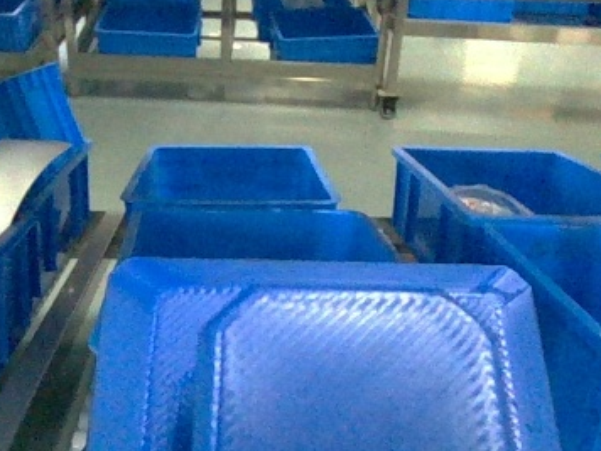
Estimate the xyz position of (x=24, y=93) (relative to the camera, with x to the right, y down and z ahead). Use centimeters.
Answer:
(-42.8, -20.5, 104.2)

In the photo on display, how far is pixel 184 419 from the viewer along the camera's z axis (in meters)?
0.062

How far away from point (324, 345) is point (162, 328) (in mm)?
15

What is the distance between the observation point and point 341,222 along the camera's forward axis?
3.182ft

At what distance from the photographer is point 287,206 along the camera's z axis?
3.237 ft

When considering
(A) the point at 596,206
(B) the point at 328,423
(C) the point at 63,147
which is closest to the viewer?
(B) the point at 328,423

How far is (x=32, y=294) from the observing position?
0.943 meters

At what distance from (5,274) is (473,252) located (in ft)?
2.039

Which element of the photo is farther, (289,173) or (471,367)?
(289,173)

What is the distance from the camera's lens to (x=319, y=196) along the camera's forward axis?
1.120 meters

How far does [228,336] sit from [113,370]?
0.45 inches

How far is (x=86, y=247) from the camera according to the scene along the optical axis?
1.194m

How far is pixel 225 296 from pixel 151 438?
15 mm

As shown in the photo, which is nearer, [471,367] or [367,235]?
[471,367]

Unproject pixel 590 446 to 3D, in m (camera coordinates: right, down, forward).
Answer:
(0.261, 0.202, 0.630)

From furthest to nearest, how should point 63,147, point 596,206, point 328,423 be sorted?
point 596,206 > point 63,147 > point 328,423

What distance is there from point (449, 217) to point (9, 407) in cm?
69.1

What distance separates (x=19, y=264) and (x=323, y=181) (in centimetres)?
49.1

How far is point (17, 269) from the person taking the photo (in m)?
0.849

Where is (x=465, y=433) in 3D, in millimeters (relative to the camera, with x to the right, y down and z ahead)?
(15, 19, 63)

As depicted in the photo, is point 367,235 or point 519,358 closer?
point 519,358

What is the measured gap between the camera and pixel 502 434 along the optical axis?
0.064m

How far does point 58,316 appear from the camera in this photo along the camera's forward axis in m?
0.914
